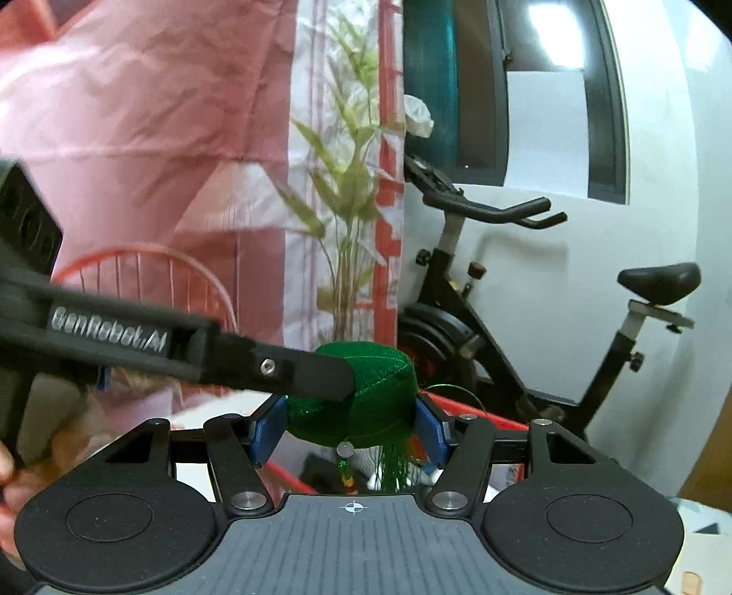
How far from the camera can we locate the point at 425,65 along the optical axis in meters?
1.312

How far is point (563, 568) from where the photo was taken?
0.034m

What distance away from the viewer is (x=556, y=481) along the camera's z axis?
5.6cm

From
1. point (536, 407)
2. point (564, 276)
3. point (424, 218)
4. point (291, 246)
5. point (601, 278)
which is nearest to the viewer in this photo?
point (291, 246)

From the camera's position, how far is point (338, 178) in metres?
0.711

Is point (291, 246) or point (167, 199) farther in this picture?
point (291, 246)

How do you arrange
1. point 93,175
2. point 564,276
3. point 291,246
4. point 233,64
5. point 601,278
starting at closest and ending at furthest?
point 93,175
point 233,64
point 291,246
point 601,278
point 564,276

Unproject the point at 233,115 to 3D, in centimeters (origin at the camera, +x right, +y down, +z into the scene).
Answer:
(-19.8, -35.0, 48.5)

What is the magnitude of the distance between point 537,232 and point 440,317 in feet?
1.542

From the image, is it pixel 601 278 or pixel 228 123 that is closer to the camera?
pixel 228 123

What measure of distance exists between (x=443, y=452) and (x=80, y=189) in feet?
1.694

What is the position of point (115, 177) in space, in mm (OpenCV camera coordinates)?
(-334, -204, 373)

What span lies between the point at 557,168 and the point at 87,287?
4.618 feet

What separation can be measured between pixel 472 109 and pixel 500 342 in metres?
1.005

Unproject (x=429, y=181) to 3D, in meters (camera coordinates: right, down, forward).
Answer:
(0.221, -0.384, 0.873)

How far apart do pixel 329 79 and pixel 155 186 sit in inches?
17.59

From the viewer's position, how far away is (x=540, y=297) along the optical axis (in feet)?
3.435

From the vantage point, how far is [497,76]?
105.4 cm

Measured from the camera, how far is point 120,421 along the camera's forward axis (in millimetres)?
461

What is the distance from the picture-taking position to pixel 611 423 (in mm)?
919

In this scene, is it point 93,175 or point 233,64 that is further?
point 233,64

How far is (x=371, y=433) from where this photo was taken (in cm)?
12.8

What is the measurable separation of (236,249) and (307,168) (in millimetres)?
226
